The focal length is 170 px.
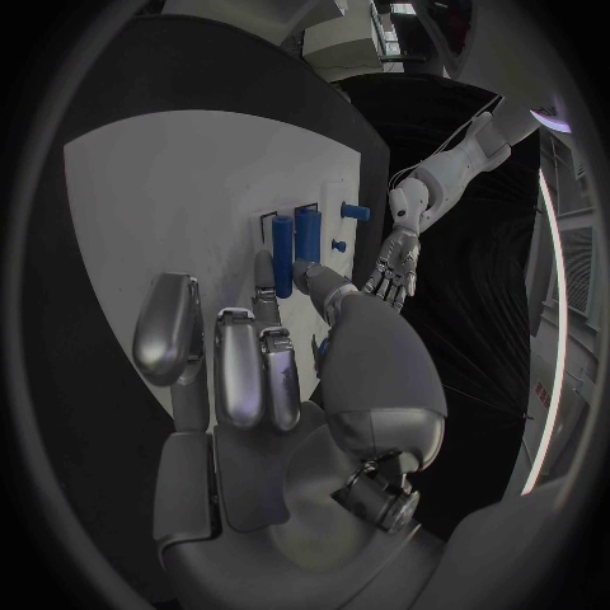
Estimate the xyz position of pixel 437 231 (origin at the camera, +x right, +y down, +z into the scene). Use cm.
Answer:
(74.9, -31.9, 73.0)

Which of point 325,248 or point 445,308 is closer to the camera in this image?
point 325,248

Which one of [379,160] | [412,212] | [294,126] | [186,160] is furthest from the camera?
[379,160]

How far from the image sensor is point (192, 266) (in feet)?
0.321

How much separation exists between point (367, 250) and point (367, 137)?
248mm

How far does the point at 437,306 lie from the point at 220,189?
97.5 centimetres

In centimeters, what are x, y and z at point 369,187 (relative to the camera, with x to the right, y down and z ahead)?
(16.6, -23.0, 36.3)

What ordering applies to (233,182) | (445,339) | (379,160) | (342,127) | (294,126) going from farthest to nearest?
(445,339), (379,160), (342,127), (294,126), (233,182)

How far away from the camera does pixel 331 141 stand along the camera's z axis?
0.188m

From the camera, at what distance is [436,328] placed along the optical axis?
0.704m

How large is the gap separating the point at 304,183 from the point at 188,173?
121 millimetres

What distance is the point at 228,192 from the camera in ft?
0.344

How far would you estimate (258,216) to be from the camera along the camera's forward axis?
124 mm

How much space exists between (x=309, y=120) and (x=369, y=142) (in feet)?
0.835

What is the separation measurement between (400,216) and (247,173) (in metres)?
0.370

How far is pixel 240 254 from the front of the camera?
129 mm

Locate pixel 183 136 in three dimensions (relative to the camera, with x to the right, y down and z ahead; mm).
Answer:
(-70, -80, 68)

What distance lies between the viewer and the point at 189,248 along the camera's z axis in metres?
0.093

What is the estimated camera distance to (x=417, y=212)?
320 mm

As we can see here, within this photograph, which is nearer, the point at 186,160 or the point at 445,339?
the point at 186,160

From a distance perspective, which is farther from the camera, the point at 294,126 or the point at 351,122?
the point at 351,122

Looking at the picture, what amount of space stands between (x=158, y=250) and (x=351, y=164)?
0.297m

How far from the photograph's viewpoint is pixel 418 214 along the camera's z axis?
322 millimetres
